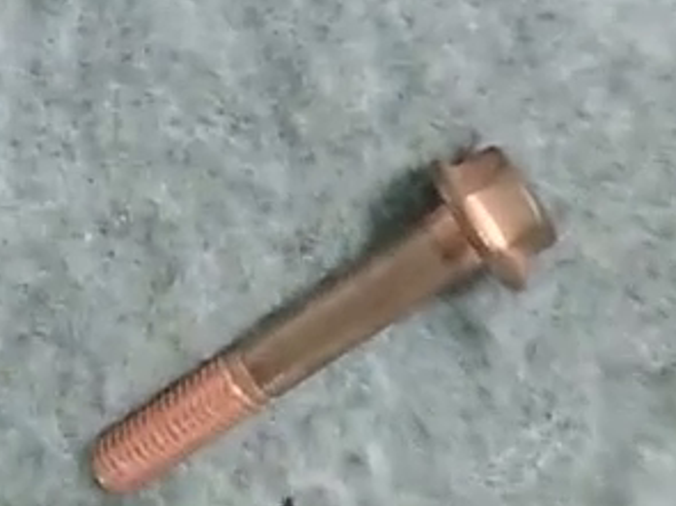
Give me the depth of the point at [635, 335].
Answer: 5.9in
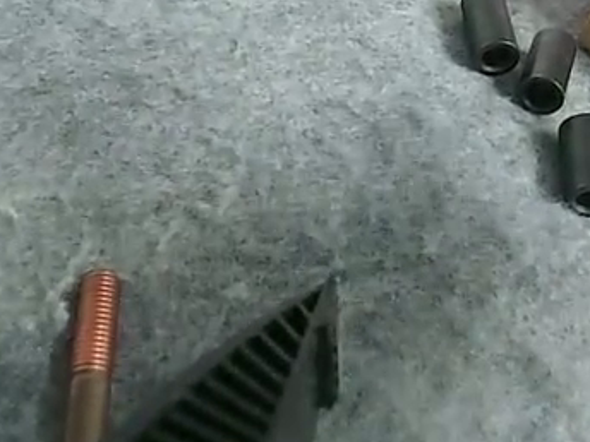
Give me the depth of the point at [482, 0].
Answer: 11.4in
